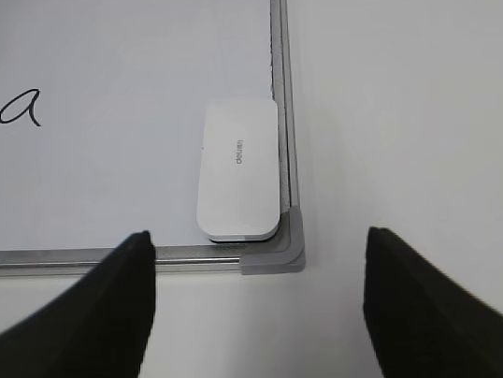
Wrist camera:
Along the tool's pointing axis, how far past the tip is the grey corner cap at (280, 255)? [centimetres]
17.1cm
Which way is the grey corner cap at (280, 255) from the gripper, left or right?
right
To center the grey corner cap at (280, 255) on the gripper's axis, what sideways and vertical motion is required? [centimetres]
right 1.9cm / down 12.0cm
